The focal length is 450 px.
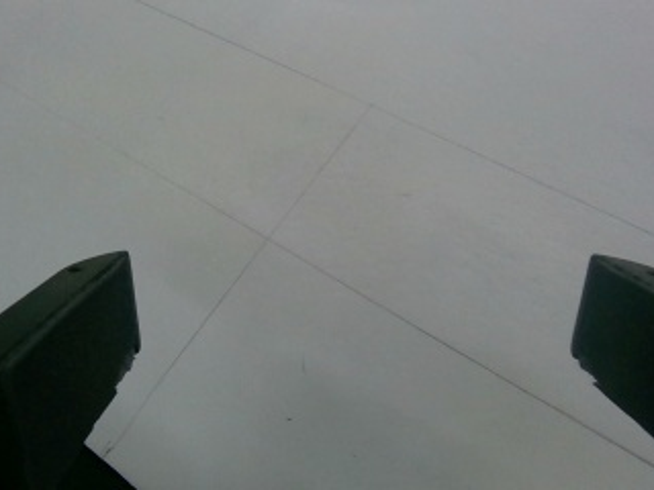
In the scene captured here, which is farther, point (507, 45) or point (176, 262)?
point (507, 45)

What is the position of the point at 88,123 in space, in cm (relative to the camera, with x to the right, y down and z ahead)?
(-12.8, -6.5, 23.3)

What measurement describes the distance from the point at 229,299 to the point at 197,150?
8.3cm

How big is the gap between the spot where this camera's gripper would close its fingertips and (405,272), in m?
0.088

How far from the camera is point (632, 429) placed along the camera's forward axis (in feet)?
0.553

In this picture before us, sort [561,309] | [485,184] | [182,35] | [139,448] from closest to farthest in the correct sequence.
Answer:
[139,448]
[561,309]
[485,184]
[182,35]

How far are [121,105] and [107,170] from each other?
4.3 cm

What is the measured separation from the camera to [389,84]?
241 millimetres

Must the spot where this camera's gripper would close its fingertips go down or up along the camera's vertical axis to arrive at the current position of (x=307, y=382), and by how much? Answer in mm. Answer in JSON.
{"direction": "down", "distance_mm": 48}

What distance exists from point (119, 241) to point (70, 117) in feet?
0.282

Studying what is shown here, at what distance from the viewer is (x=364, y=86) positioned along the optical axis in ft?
0.789

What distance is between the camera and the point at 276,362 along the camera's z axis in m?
0.180

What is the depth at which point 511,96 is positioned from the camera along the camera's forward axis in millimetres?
236

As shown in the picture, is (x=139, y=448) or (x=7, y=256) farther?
(x=7, y=256)

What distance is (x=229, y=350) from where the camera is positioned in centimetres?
18.2

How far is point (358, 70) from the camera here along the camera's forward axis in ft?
0.806

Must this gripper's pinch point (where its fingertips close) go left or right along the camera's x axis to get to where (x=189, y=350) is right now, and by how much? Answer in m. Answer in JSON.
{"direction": "left", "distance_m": 0.062}

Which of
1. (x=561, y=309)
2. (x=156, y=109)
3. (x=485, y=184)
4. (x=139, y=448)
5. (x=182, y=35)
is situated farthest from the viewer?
(x=182, y=35)

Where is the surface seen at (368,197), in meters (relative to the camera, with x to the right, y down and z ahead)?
(0.020, -0.023, 0.212)

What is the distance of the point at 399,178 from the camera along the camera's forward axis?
0.216m

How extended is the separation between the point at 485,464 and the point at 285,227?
125mm

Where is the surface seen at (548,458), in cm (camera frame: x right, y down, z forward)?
(8.1, 7.8, 16.5)

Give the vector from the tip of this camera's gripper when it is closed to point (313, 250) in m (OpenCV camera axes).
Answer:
(-0.011, -0.004, 0.088)

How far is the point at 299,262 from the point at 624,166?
163 mm

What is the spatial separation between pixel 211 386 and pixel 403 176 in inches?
5.07

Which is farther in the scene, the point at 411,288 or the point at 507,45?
the point at 507,45

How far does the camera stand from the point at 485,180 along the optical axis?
21.5 centimetres
